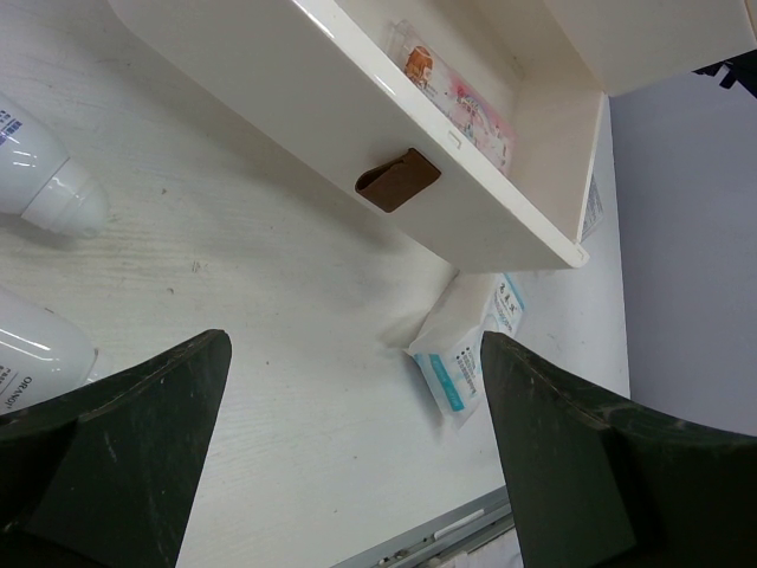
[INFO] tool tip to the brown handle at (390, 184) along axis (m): 0.091
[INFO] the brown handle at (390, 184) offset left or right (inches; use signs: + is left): -0.6
